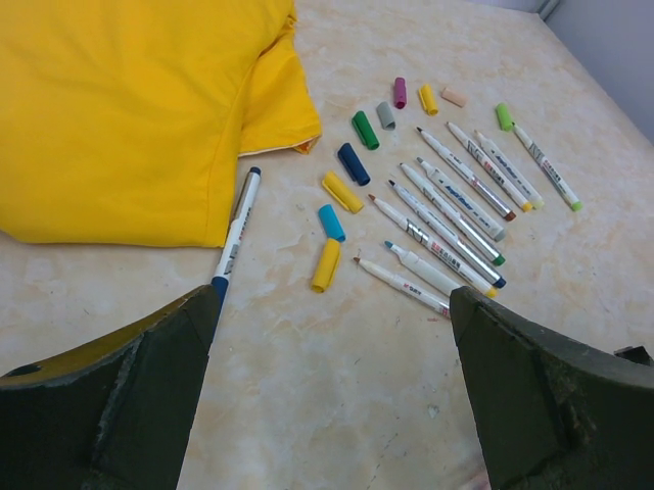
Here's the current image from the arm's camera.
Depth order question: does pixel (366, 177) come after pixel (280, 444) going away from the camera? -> Yes.
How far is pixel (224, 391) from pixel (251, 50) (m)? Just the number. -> 0.274
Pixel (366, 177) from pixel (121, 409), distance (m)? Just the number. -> 0.289
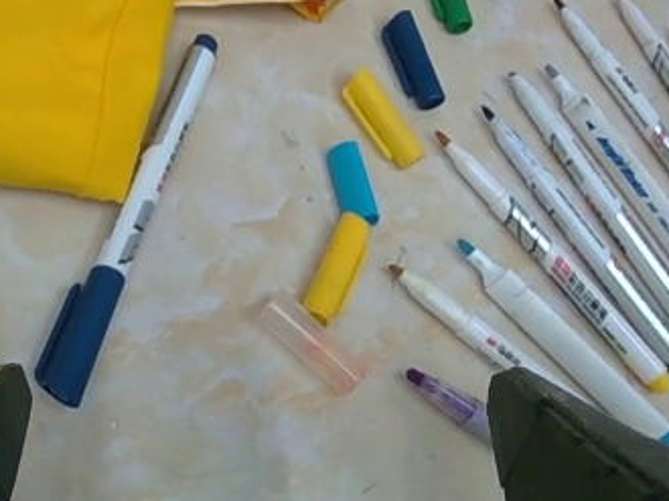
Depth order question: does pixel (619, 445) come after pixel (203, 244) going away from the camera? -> No.
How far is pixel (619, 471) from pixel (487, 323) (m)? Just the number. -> 0.192
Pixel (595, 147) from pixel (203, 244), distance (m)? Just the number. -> 0.196
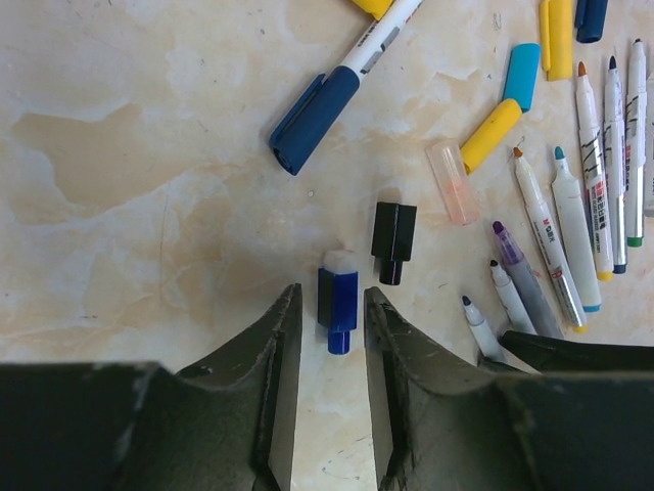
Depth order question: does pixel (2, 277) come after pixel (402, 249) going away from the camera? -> No.
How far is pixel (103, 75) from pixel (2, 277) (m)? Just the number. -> 0.063
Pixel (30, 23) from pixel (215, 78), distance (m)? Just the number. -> 0.048
